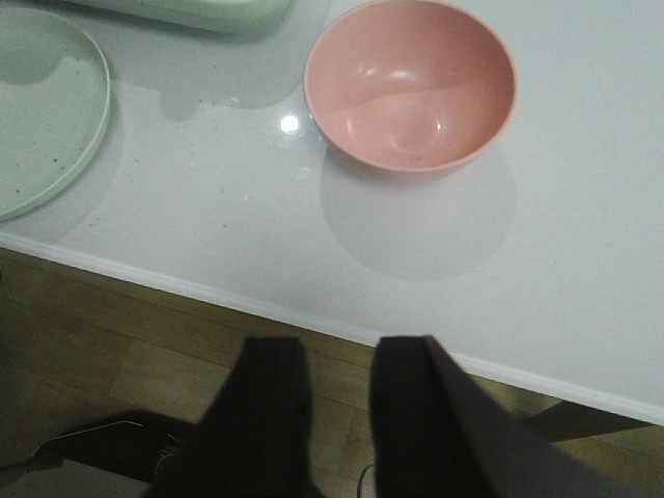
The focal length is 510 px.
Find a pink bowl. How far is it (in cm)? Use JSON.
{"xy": [411, 82], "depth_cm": 37.4}
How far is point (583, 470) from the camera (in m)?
0.069
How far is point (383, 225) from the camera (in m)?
0.349
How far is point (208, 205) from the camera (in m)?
0.358
